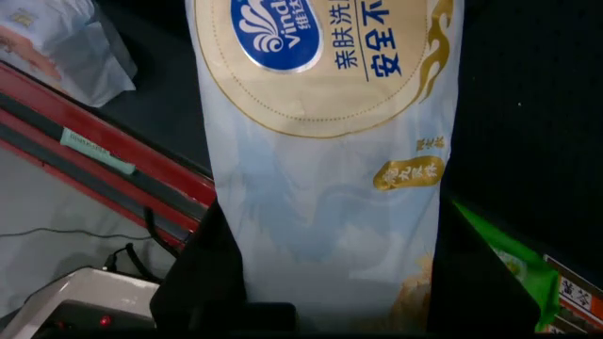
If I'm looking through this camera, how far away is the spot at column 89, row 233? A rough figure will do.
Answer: 43 in.
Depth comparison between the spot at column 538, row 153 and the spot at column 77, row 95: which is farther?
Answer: The spot at column 538, row 153 is more distant.
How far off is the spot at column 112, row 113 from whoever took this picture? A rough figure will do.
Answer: Estimated at 14 in.
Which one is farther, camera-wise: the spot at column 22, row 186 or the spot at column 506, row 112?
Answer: The spot at column 22, row 186 lies farther out.
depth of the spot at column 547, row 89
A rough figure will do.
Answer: About 16 in from the camera.
